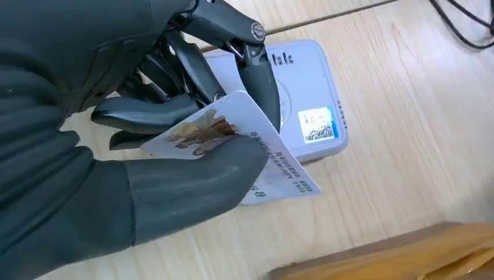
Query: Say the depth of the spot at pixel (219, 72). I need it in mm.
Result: 177 millimeters
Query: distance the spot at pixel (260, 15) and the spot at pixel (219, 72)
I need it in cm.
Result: 8.9 centimeters
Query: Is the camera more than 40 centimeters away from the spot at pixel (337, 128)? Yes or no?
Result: no
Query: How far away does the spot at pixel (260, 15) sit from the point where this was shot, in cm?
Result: 22.8 centimeters
